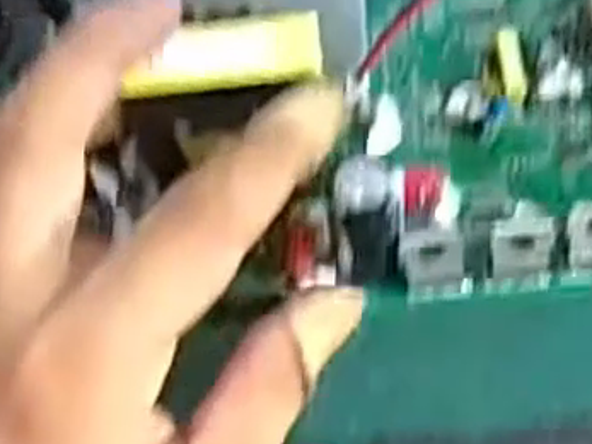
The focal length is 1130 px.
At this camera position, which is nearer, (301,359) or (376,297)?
(301,359)

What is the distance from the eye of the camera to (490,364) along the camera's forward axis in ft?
0.920

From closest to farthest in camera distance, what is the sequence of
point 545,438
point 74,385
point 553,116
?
point 74,385, point 545,438, point 553,116

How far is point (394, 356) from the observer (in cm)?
28.3

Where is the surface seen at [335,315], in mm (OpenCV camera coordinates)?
(9, 21, 261)

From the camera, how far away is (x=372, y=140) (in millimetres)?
301

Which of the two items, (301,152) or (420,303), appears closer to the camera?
(301,152)

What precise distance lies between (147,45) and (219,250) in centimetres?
5.3

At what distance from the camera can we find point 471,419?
276 millimetres

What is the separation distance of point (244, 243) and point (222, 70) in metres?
0.045

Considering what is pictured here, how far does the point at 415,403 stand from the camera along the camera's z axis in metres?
0.279

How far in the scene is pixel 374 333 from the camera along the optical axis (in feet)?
0.934

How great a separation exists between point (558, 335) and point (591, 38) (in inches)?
3.34

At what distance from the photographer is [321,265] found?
11.22 inches

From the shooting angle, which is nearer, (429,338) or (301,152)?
(301,152)

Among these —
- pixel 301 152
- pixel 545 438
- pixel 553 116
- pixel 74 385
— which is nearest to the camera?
pixel 74 385

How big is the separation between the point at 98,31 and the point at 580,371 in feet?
0.459

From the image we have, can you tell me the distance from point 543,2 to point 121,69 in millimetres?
129

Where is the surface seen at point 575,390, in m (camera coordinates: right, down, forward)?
(0.069, 0.042, 0.275)

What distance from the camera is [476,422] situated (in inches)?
10.86

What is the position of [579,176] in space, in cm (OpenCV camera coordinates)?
(7.4, -1.2, 29.4)

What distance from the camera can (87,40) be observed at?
0.795 ft
